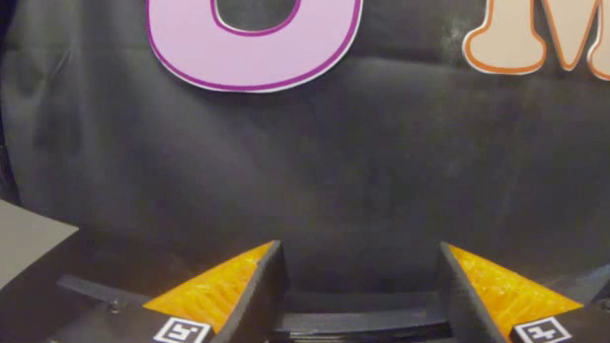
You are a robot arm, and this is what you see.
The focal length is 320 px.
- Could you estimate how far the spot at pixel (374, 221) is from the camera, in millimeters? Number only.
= 382
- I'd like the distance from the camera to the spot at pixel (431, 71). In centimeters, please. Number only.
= 29.1
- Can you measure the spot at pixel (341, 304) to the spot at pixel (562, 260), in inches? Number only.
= 13.9
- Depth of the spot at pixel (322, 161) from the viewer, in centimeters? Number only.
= 36.1
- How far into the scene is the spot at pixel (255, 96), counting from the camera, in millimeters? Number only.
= 343
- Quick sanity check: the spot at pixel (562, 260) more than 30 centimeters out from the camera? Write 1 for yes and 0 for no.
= 1
